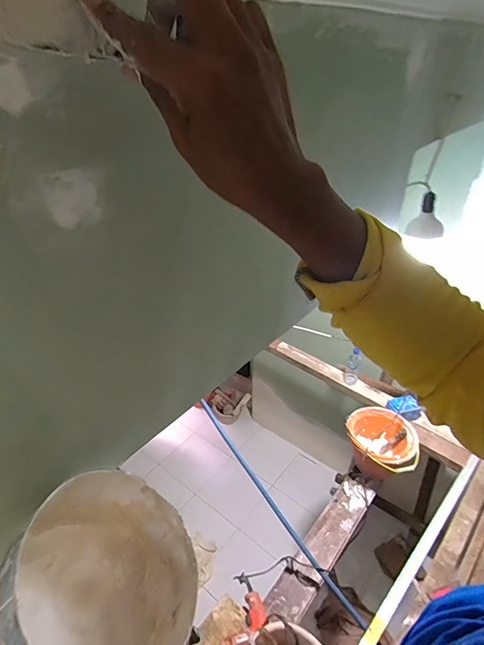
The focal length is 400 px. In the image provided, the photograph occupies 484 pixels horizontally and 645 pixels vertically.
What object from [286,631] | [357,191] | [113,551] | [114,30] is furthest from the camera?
[286,631]

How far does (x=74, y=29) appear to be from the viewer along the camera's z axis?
24.5 cm

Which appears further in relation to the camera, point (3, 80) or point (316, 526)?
point (316, 526)

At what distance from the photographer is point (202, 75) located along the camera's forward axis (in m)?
0.223

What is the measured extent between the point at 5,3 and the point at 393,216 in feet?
3.250

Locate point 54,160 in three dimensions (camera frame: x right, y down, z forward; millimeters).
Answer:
(-138, -119, 292)

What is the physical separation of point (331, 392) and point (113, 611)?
7.770ft

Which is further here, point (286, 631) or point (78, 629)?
point (286, 631)

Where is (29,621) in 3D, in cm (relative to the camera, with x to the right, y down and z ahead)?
(-17.5, 24.7, 32.8)

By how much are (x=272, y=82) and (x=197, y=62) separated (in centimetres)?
5.2

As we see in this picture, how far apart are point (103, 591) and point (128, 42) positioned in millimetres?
461

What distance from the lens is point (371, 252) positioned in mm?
299

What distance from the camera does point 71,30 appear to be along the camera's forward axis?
0.805 ft

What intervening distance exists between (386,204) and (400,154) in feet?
0.584

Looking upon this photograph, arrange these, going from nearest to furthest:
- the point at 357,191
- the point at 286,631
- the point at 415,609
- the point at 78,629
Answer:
the point at 78,629, the point at 357,191, the point at 286,631, the point at 415,609

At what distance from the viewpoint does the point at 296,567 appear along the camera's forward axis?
1.452 metres

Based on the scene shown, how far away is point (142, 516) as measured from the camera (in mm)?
449

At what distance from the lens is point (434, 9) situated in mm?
602

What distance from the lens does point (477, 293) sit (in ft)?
6.815

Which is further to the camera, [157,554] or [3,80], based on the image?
[157,554]

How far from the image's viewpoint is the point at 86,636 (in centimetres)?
35.3

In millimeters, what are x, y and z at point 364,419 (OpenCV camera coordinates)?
(561, 445, 1823)

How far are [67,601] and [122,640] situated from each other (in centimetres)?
6.3
